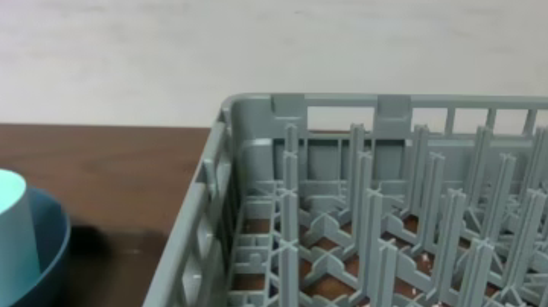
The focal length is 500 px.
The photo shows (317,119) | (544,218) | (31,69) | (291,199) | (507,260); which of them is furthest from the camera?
(31,69)

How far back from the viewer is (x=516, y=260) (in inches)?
12.88

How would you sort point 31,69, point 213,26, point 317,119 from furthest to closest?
point 31,69, point 213,26, point 317,119

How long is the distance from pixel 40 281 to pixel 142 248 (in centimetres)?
10.6

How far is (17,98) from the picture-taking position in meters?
0.639

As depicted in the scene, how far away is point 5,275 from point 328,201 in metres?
0.242

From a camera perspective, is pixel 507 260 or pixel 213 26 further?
pixel 213 26

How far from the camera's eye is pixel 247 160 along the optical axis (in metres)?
0.449

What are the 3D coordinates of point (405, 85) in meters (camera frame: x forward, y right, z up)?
(0.582, 0.158, 0.081)

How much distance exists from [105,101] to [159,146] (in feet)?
0.315

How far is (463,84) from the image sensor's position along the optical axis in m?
0.572

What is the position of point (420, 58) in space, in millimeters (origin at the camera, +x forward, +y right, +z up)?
(566, 172, 111)

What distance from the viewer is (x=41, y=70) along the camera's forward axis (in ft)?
2.038

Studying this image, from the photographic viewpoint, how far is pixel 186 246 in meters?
0.255

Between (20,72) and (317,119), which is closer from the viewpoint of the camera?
(317,119)

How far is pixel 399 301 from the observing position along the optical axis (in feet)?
1.100

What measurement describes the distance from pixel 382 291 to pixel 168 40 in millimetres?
419

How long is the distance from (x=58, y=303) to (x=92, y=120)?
0.324 meters

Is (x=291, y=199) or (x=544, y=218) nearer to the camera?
(x=291, y=199)

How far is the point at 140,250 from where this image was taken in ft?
1.358

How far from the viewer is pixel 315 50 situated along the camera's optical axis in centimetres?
57.7

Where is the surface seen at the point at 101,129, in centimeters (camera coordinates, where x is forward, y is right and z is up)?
(63.2, -20.3, 2.7)

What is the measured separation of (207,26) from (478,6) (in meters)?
0.302
